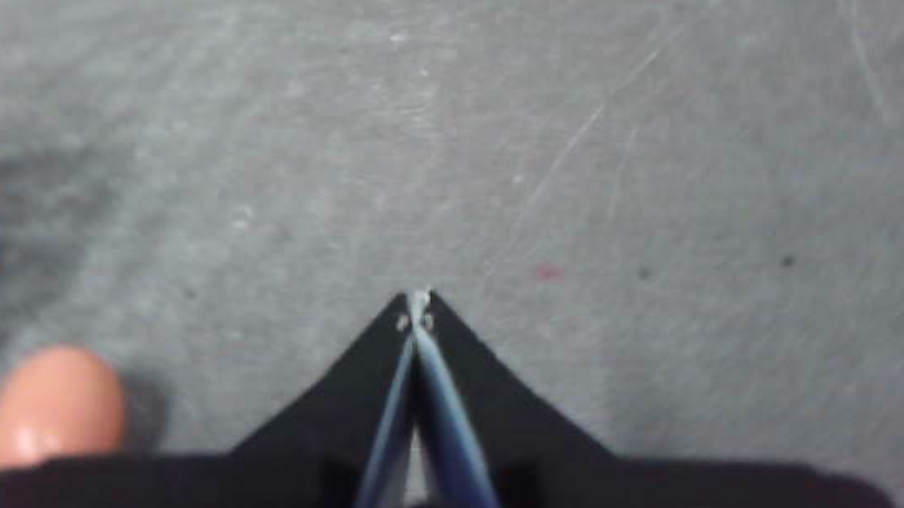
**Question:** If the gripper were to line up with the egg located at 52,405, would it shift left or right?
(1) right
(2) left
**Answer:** 2

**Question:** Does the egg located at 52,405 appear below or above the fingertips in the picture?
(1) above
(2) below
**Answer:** 2

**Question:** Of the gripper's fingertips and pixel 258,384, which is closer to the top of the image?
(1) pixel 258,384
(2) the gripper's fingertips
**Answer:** 2

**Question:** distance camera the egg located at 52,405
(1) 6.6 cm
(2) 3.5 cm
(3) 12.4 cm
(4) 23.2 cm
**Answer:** 4

